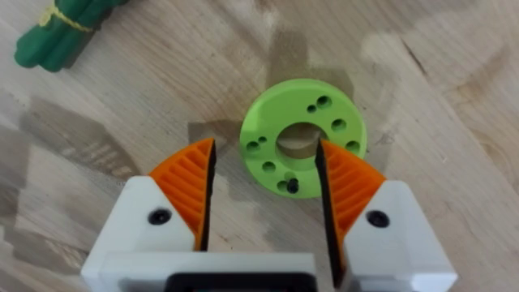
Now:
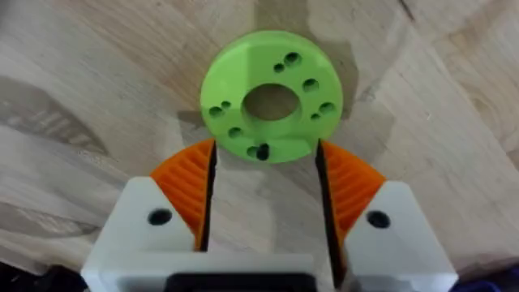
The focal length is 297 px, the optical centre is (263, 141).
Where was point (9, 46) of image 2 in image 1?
[82, 86]
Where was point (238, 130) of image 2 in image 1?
[271, 165]
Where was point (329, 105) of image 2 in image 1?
[354, 143]
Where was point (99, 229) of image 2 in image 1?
hidden
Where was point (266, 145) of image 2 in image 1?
[295, 179]
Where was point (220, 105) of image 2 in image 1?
[257, 140]
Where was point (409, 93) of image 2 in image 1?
[425, 137]
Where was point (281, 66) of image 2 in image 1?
[314, 107]
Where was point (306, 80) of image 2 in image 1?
[334, 120]
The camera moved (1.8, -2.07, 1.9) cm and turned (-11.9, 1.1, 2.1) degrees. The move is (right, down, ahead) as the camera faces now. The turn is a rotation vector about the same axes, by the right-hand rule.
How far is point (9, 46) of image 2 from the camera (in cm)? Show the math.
Match in image 1: (82, 86)
Lens distortion: small
Without the rotation = (82, 86) rotated by (11.9, -1.1, -2.1) degrees = (59, 25)
Parallax in x = 59 - 9 = 50 px
Pixels from centre = 59 - 263 = -204 px
Depth = (focal length × move right - pixels from centre × move ahead) / parallax = (297 × 1.8 - (-204) × 1.9) / 50 = (534.6 - (-387.6)) / 50 = 922.2 / 50 = 18.4 cm
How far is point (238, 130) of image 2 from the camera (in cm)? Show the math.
Match in image 1: (271, 165)
Lens distortion: small
Without the rotation = (271, 165) rotated by (11.9, -1.1, -2.1) degrees = (265, 103)
Parallax in x = 265 - 238 = 27 px
Pixels from centre = 265 - 263 = 2 px
Depth = (focal length × move right - pixels from centre × move ahead) / parallax = (297 × 1.8 - 2 × 1.9) / 27 = (534.6 - 3.8) / 27 = 530.8 / 27 = 19.7 cm
